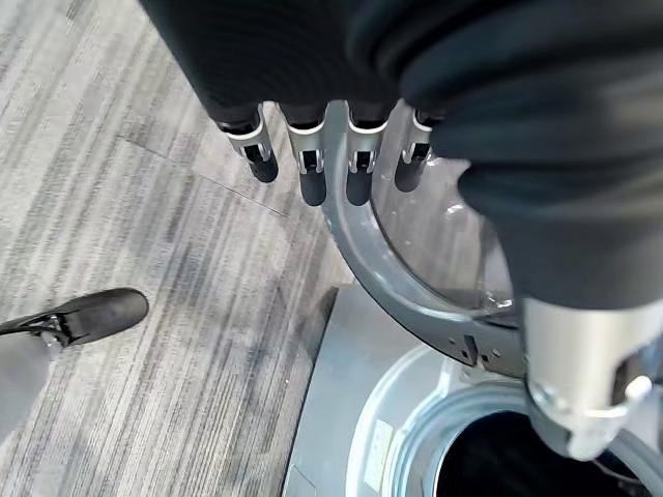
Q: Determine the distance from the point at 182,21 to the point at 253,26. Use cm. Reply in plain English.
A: Measured in 3D, the distance from the point at 182,21 to the point at 253,26 is 1.3 cm.
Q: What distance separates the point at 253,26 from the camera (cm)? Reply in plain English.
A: From the lens, the point at 253,26 is about 5.8 cm away.
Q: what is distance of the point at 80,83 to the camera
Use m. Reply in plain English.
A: From the viewpoint of this photo, the point at 80,83 is 0.471 m away.
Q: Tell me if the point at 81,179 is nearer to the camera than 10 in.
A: no
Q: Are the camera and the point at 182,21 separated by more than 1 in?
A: yes
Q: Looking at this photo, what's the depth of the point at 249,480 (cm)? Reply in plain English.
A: The distance between the lens and the point at 249,480 is 61.1 cm.
